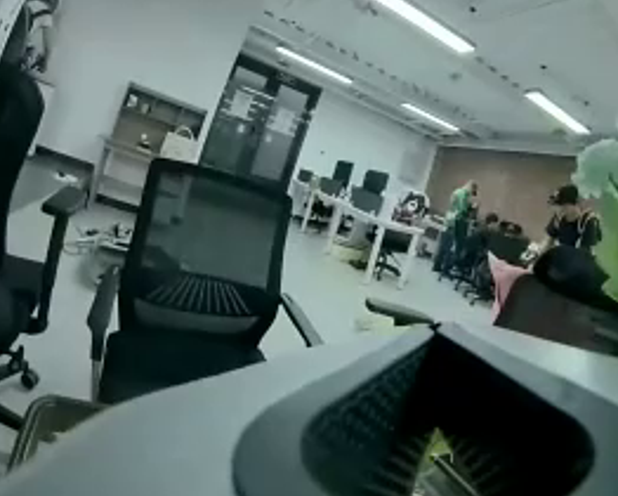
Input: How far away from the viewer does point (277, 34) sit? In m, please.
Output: 4.34
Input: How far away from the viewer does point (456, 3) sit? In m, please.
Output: 2.44
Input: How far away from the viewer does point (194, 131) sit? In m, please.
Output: 3.82
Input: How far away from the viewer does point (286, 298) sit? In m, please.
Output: 1.22
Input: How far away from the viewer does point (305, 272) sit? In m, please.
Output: 3.92
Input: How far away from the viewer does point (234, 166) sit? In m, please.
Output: 4.94
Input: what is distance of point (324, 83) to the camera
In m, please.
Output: 4.78
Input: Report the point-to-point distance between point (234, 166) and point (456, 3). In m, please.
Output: 3.51
